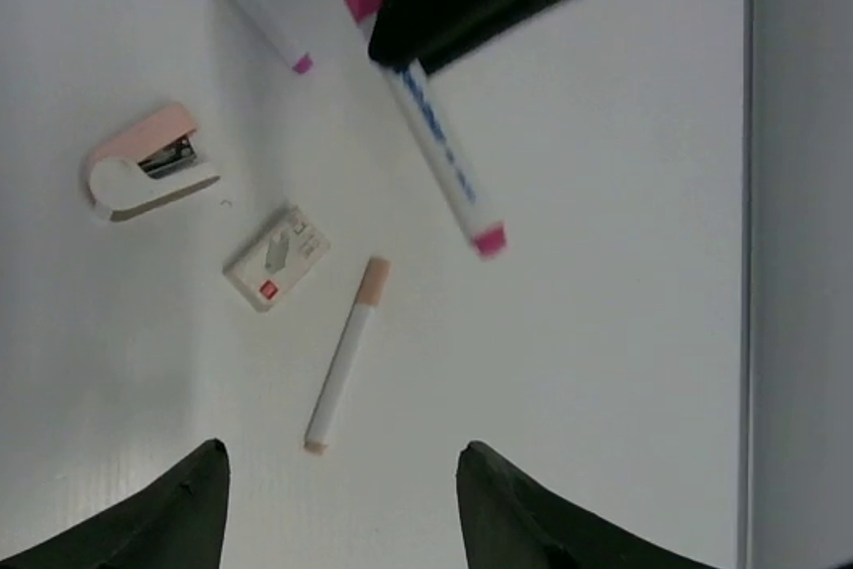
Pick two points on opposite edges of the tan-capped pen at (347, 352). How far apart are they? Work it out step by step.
True size ≈ 12.2 cm
Edges: (313, 451), (381, 258)
Size in the image = √((381 − 313)² + (451 − 258)²) = 205 px
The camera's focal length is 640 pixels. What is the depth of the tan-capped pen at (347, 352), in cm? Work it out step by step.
Depth = focal length × true size / size in the image = 640 × 12.2 / 205 = 38.1 cm
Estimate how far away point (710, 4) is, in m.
0.531
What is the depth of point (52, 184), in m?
0.308
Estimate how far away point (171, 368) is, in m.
0.334
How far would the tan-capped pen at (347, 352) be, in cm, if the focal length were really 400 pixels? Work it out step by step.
Depth = focal length × true size / size in the image = 400 × 12.2 / 205 = 23.8 cm
